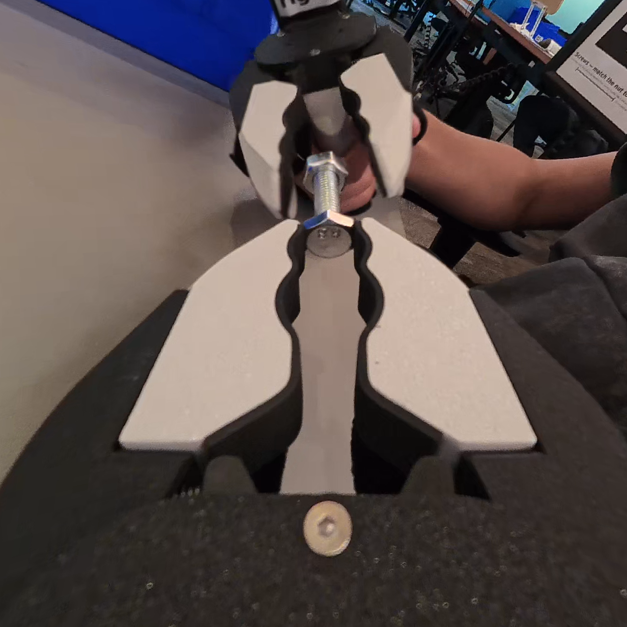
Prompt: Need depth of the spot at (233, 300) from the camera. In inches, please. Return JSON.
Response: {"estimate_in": 4}

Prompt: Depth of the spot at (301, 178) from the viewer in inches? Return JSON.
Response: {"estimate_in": 10}

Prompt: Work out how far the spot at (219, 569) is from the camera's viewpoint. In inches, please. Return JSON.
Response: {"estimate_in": 2}

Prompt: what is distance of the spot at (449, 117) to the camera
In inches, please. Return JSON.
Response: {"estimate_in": 112}

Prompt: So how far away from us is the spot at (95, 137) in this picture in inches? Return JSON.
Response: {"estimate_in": 10}

